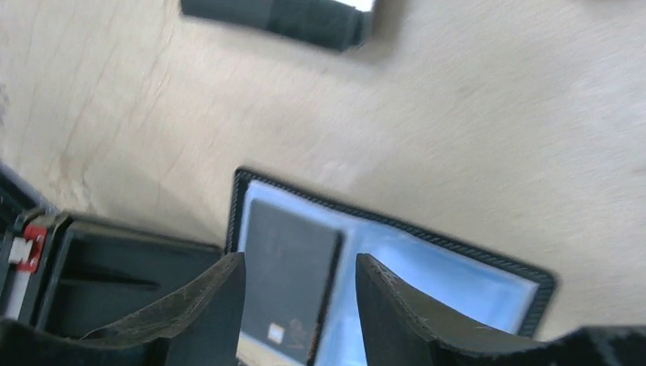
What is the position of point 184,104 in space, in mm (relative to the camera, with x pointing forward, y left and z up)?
(224, 79, 45)

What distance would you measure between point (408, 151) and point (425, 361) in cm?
12.3

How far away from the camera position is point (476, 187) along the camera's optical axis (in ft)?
0.56

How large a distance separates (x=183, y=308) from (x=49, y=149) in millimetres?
271

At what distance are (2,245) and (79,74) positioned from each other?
0.14 meters

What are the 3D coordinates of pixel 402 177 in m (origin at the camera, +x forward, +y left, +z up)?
(0.182, -0.036, 0.002)

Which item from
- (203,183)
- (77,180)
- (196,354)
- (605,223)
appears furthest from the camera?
(77,180)

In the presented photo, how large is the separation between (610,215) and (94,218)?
9.35 inches

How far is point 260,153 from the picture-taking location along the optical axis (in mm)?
210

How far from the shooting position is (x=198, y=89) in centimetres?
21.8

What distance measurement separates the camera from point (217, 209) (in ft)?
0.76

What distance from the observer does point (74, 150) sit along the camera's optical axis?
10.80 inches

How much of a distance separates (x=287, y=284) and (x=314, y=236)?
34mm

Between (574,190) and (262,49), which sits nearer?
(574,190)

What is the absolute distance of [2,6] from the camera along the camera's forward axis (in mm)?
272

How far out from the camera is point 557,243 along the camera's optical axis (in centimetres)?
16.2

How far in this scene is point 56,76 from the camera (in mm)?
265

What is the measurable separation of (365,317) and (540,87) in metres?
0.11

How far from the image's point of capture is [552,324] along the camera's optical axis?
6.65 inches

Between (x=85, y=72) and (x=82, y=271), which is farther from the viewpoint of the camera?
(x=85, y=72)

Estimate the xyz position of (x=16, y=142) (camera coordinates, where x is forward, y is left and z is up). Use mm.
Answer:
(303, 244, 32)

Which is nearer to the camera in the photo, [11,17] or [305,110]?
[305,110]

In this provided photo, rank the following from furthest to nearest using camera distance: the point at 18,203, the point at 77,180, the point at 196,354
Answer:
the point at 18,203, the point at 77,180, the point at 196,354
